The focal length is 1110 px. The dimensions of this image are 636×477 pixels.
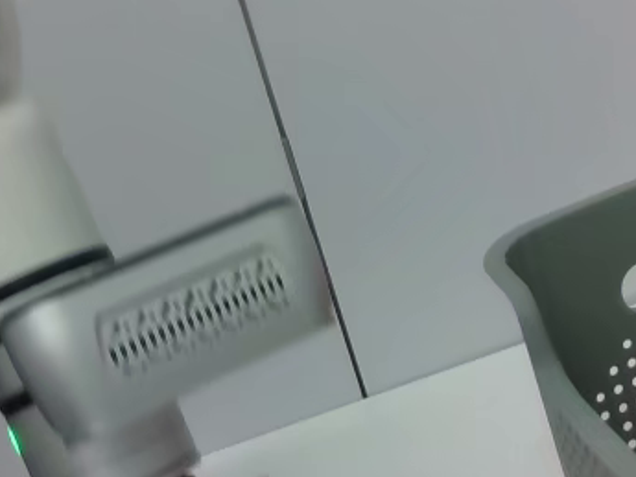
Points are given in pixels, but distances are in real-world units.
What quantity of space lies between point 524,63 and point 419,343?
22.0 cm

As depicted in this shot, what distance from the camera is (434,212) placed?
81.8 cm

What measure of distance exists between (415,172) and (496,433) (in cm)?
19.5

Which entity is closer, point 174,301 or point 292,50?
point 174,301

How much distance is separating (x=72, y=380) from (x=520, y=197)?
1.706 feet

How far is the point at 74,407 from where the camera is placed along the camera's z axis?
36.6 centimetres

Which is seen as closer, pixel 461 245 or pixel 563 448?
pixel 563 448

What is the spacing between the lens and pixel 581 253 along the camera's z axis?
533mm

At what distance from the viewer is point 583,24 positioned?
0.790 meters

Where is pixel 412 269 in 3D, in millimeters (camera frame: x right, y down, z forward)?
(69, 23, 829)

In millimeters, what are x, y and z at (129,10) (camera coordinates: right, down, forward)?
(-125, -152, 738)

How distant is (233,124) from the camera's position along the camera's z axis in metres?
0.774

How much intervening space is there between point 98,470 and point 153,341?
0.172ft

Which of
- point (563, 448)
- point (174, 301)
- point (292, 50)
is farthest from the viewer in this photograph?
point (292, 50)

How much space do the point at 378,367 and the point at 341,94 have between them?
21.2 centimetres

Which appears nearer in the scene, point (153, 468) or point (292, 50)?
point (153, 468)

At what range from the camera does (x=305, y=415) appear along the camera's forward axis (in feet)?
2.794

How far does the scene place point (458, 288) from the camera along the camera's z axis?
33.06 inches

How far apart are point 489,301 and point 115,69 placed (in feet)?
1.068

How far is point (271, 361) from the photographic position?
32.90 inches

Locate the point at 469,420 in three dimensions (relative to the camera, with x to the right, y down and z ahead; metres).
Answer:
(0.101, 0.122, 0.755)

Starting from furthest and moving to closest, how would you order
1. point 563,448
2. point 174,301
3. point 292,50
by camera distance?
1. point 292,50
2. point 563,448
3. point 174,301

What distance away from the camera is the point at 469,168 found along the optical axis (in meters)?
0.811
